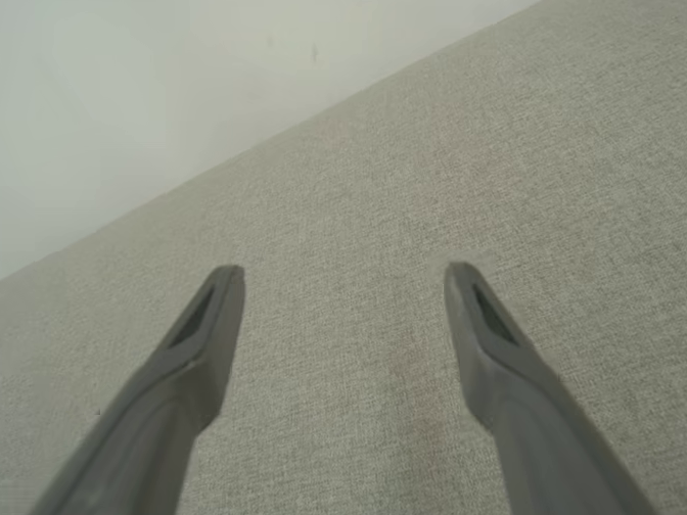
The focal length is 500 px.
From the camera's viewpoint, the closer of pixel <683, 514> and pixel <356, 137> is pixel <683, 514>.
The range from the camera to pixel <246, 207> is 33.7 cm.
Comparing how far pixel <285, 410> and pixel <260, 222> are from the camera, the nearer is pixel <285, 410>.
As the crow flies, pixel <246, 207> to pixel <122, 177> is 37.2 cm.
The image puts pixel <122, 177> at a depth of 63.3 cm.
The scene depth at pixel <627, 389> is 15.1 cm.
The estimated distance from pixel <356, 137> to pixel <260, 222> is 8.5 cm.
